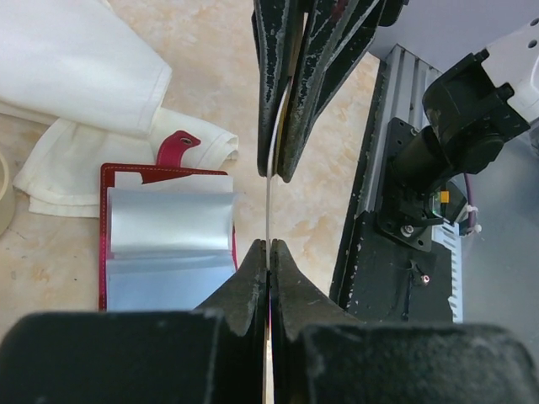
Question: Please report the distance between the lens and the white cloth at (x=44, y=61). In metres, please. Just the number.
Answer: 0.293

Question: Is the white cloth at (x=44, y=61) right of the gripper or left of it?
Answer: left

